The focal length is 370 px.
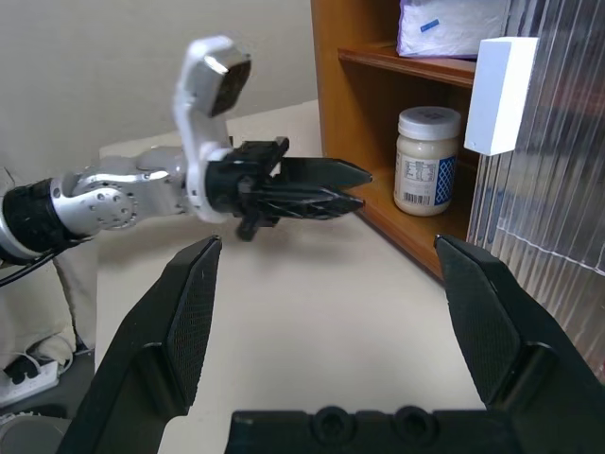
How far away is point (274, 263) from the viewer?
1.169ft

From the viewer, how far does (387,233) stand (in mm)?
352

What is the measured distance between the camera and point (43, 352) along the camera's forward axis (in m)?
1.048

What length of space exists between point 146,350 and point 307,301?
0.833ft

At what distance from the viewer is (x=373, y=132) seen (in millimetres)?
397

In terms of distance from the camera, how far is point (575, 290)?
0.196 meters

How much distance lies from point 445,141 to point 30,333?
1183mm

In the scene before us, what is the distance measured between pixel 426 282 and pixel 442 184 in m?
0.085

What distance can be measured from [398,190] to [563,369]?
0.950ft

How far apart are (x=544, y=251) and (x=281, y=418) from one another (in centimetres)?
20.0

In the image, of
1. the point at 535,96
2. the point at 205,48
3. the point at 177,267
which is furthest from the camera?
the point at 205,48

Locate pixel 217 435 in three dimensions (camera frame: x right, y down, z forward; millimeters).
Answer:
(-49, 127, 227)

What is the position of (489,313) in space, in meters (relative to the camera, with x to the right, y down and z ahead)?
(0.040, 0.018, 0.078)

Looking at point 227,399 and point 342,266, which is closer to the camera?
point 227,399

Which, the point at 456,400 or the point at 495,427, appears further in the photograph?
the point at 456,400

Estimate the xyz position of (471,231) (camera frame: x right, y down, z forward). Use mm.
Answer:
(119, 2, 256)

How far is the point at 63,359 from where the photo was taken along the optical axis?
106.4cm

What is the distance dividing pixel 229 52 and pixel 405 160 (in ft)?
0.548

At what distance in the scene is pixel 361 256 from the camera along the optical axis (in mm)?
353

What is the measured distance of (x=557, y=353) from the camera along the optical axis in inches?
2.54

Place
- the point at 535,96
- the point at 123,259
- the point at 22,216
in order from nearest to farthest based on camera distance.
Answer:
the point at 535,96
the point at 22,216
the point at 123,259

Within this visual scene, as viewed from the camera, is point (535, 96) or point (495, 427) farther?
point (535, 96)

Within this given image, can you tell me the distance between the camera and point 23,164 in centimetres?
86.6
